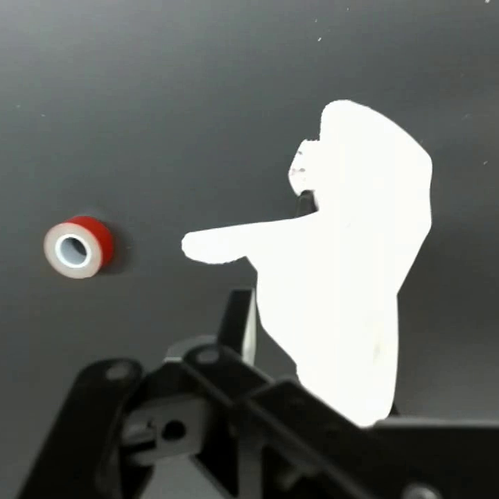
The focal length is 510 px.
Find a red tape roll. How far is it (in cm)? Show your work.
Position in the image: (77, 243)
Edge pixels: (54, 268), (103, 224)
Size in pixels = sqrt((103 - 54)^2 + (268 - 224)^2) = 66 px
Physical size: about 5.9 cm
Depth = focal length * physical size / size in pixels = 510 * 5.9 / 66 = 45.6 cm
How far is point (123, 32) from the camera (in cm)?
39.8
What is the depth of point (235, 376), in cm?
10.8
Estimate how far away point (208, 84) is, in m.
0.404
